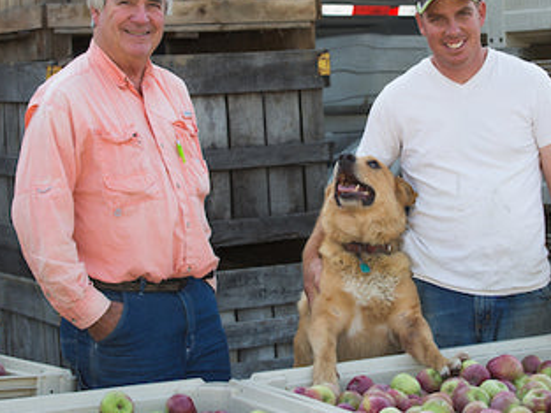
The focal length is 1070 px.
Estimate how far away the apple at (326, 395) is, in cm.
305.9
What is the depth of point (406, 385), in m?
3.217
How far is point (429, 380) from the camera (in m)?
3.264
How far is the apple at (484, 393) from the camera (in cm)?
302.0
